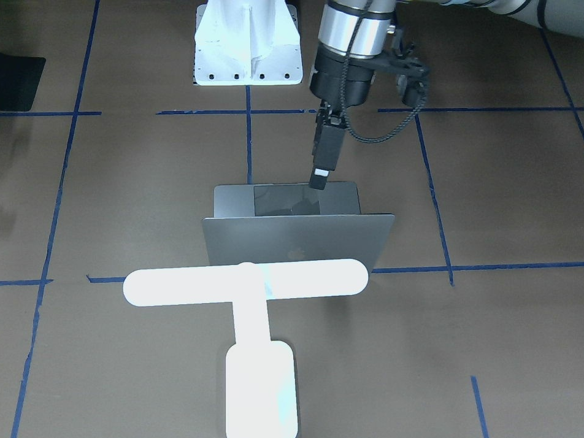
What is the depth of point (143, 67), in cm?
103.9
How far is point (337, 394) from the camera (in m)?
0.752
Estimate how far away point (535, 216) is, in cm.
92.1
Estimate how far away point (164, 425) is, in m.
0.723
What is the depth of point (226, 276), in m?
0.479
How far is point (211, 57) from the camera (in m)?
1.041
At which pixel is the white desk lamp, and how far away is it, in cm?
(261, 400), 42.4 cm
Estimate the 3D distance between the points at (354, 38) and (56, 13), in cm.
98.6
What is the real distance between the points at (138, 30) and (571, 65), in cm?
113.3
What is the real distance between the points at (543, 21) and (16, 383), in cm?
110.9
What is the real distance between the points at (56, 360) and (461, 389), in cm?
72.5
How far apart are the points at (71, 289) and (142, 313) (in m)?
0.146
